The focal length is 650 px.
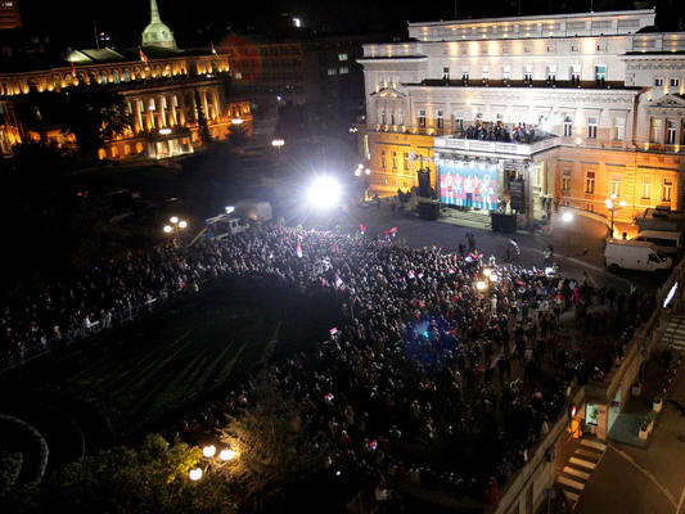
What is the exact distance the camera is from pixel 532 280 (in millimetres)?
33866

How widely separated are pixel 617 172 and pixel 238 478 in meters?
38.6

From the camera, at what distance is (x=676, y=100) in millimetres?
42815

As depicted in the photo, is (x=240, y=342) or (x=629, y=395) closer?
(x=629, y=395)

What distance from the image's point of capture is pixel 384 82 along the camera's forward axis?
60160 mm

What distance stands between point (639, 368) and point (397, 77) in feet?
124

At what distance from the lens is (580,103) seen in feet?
156

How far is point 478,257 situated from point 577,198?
1622cm

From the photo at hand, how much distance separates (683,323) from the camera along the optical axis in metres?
33.7

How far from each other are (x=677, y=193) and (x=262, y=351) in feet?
101

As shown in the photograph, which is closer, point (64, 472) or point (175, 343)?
point (64, 472)

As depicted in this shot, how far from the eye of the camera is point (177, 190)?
68.8 metres

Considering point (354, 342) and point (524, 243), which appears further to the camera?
point (524, 243)

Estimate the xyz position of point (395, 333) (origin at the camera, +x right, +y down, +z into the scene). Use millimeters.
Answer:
(2382, 3455, 29167)

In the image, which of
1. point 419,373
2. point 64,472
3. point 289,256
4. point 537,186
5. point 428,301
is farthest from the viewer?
point 537,186

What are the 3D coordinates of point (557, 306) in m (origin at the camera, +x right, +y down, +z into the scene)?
(10.28, 2.37, 30.80)

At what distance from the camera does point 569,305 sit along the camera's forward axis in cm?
3268

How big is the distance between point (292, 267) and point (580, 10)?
1140 inches

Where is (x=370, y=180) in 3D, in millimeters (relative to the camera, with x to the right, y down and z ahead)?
(2810, -7594, 64149)

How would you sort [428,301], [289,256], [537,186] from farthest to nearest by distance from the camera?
[537,186], [289,256], [428,301]

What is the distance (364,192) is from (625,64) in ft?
84.3

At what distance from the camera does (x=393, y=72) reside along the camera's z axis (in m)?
59.2

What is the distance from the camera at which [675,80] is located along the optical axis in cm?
4306
